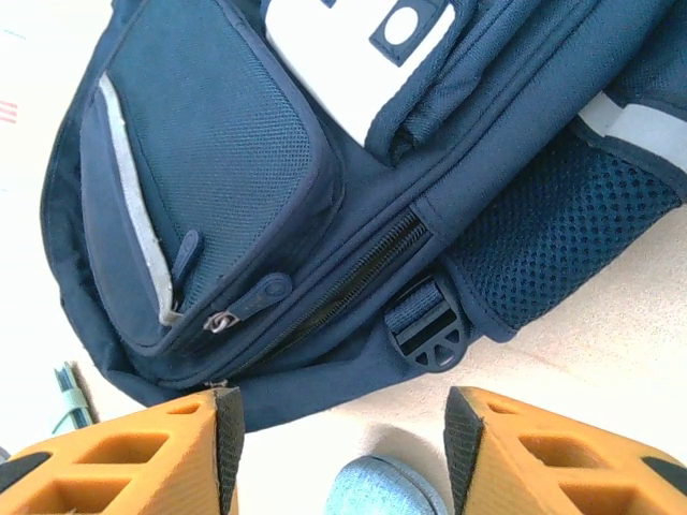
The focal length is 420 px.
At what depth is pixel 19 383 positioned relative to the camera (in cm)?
53.4

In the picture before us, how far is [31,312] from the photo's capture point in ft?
1.74

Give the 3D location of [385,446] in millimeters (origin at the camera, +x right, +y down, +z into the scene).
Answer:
(22, 103, 226)

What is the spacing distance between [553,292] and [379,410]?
0.13 meters

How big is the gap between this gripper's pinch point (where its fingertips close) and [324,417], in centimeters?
16.9

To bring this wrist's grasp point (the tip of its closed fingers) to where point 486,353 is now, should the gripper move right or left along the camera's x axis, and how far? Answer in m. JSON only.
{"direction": "right", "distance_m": 0.066}

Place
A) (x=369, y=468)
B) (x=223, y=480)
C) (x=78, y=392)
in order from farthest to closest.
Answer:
1. (x=78, y=392)
2. (x=369, y=468)
3. (x=223, y=480)

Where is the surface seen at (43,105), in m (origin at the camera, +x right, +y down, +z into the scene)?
(-0.409, -0.204, 0.561)

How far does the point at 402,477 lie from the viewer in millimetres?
197

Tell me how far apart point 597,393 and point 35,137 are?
700 millimetres

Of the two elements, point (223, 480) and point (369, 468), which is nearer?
point (223, 480)

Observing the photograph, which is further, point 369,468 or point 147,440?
point 369,468

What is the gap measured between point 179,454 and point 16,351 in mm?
641

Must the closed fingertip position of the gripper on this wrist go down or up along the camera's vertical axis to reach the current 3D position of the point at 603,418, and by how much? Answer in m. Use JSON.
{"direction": "down", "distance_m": 0.031}

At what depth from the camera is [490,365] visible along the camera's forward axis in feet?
0.65

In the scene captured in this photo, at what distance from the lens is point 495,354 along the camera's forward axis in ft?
0.65

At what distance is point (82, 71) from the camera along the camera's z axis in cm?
49.7

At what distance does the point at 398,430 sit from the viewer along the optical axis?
8.75 inches

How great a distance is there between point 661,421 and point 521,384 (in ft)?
0.17

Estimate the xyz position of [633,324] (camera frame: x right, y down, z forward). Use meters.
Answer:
(0.116, 0.027, 0.167)

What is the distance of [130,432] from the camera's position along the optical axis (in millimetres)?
71

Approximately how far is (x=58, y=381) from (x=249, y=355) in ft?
1.25

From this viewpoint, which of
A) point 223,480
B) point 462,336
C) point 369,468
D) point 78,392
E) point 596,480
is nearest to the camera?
point 596,480

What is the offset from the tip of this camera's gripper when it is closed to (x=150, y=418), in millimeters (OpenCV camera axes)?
(-36, -6, -19)

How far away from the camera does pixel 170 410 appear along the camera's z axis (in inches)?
3.08

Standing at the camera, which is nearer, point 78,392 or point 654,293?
point 654,293
